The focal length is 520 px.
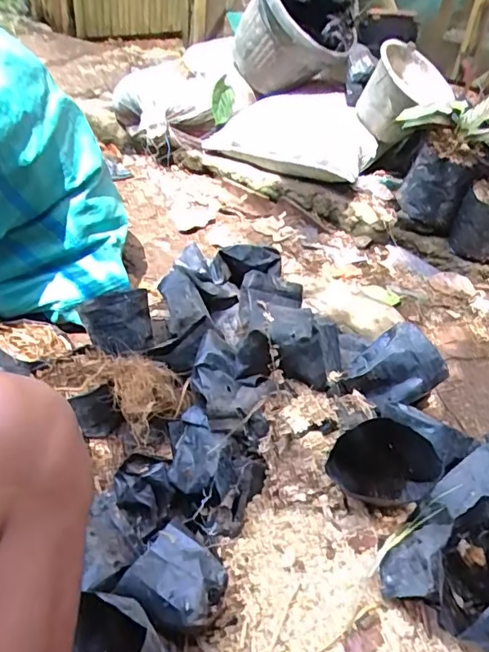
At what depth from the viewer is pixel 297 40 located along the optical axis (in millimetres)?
1293

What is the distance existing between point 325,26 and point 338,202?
46.0 cm

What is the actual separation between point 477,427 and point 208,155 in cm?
104.8

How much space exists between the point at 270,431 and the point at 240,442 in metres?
0.081

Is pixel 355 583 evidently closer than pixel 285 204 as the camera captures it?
Yes

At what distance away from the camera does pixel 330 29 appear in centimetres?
136.1

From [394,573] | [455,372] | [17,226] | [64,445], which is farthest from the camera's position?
[455,372]

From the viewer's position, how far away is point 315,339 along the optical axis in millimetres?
782

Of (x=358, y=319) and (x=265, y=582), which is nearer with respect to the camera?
(x=265, y=582)

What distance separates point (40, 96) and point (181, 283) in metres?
0.403

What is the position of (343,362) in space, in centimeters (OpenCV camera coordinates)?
(18.0, 6.7, 94.7)

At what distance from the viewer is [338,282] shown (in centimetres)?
120.2

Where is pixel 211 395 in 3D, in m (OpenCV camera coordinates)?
(-0.048, 0.100, 0.753)

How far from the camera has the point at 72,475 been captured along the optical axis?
38.0 cm

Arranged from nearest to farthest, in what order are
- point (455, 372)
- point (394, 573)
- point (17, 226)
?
point (394, 573), point (17, 226), point (455, 372)

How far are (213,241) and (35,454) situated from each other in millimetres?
1065

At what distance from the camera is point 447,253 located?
1.258 meters

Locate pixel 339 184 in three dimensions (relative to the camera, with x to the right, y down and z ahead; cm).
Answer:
(25.0, -37.3, 136.2)

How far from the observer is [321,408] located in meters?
0.780

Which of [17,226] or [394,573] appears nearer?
[394,573]

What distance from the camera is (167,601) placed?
0.581 meters

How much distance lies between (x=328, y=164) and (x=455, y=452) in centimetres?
88.2

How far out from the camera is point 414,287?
1254 millimetres
